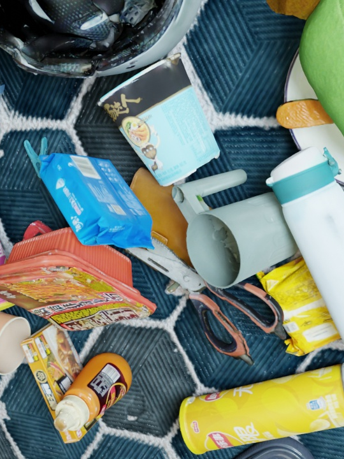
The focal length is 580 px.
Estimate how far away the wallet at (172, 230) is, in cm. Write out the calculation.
Edge pixels: (138, 168), (178, 294)
Real size ≈ 16.5 cm
Apparent size = √((178 - 138)² + (294 - 168)²) = 132 px
Distance = focal length × real size / apparent size = 580 × 16.5 / 132 = 72.5 cm
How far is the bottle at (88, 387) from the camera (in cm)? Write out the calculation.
Edge pixels: (124, 359), (55, 428)
Real size ≈ 12.6 cm
Apparent size = √((124 - 55)² + (428 - 359)²) = 98 px
Distance = focal length × real size / apparent size = 580 × 12.6 / 98 = 74.6 cm
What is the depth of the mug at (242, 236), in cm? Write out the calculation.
Edge pixels: (211, 175), (252, 275)
Real size ≈ 11.8 cm
Apparent size = √((252 - 211)² + (275 - 175)²) = 108 px
Distance = focal length × real size / apparent size = 580 × 11.8 / 108 = 63.4 cm
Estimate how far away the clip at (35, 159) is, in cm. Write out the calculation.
Edge pixels: (45, 137), (39, 178)
Real size ≈ 5.5 cm
Apparent size = √((45 - 39)² + (178 - 137)²) = 41 px
Distance = focal length × real size / apparent size = 580 × 5.5 / 41 = 77.8 cm
